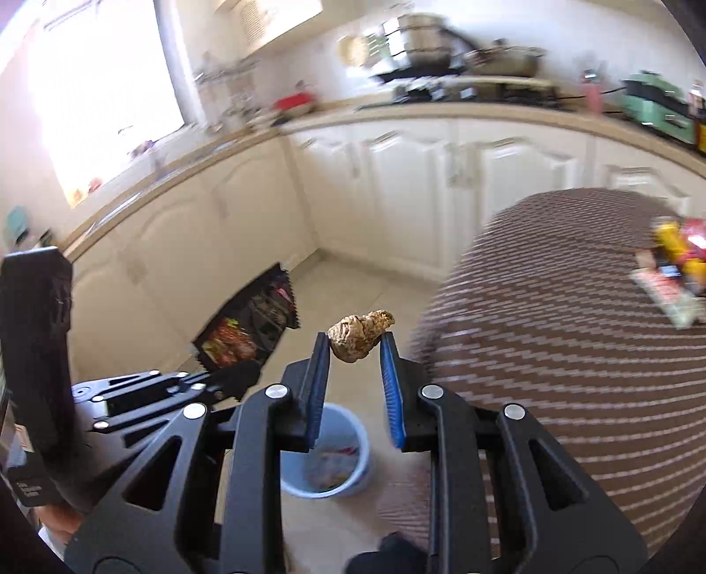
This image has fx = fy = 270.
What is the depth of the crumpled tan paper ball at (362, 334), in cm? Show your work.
Actual span ~ 1.9 cm
Opposite edges: (349, 315), (373, 348)
Span in the image = sqrt((373 - 349)**2 + (348 - 315)**2) = 41 px
Depth = focal length * actual span / span in the image = 270 * 1.9 / 41 = 12.5 cm
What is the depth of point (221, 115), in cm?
133.2
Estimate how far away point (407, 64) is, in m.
0.801
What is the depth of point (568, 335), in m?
0.145
